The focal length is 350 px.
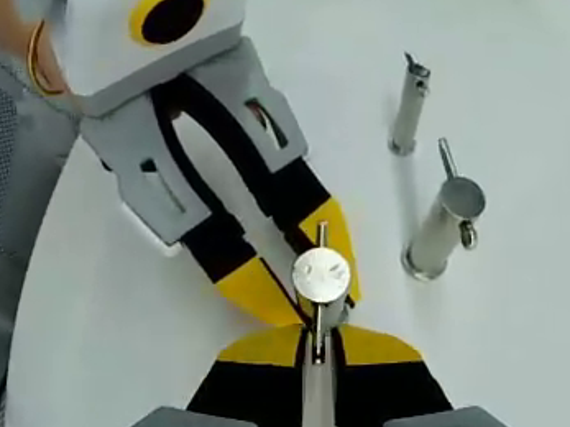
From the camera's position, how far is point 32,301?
0.179 meters

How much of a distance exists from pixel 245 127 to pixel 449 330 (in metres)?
0.138

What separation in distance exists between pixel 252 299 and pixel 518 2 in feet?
1.603

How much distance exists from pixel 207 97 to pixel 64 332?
15.9cm

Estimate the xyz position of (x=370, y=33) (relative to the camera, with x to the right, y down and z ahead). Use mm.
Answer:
(79, -166, 286)

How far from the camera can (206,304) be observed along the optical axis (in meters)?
0.175

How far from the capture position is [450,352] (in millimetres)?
150

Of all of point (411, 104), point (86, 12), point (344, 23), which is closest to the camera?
point (86, 12)

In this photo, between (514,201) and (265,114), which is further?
(514,201)

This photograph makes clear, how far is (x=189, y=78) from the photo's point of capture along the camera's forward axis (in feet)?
0.440

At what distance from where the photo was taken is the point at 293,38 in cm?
29.0

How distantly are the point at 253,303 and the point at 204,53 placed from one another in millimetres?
101

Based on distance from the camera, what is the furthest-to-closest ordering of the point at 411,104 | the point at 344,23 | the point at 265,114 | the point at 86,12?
the point at 344,23 > the point at 411,104 > the point at 265,114 > the point at 86,12

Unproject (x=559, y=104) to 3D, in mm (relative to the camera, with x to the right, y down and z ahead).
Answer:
(241, -89, 225)

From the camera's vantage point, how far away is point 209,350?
6.39 inches

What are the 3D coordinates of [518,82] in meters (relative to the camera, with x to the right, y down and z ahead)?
(0.206, -0.110, 0.241)

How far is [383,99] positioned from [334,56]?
65 millimetres

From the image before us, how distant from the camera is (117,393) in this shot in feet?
0.495

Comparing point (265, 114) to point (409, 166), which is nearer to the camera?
point (265, 114)

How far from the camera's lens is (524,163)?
19.9cm

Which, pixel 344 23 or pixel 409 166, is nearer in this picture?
pixel 409 166

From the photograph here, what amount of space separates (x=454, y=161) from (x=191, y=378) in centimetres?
20.0

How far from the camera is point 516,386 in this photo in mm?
133
